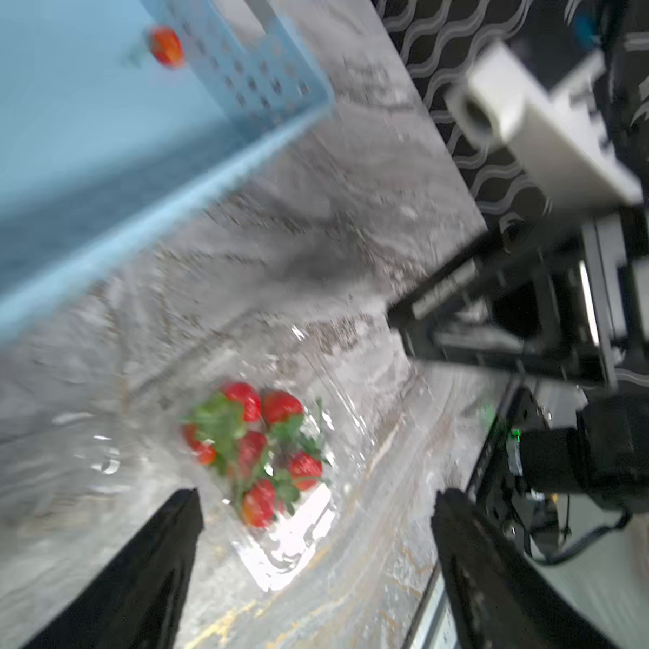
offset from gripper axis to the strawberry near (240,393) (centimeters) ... 5.0 left / 5.5 down
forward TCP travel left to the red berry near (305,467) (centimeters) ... 10.1
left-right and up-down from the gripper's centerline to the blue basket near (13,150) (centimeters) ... 16.4 left / 7.2 up
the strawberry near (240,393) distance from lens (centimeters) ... 22.2
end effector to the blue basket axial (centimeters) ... 14.5
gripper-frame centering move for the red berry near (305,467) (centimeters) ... 1.0 left / 10.0 down
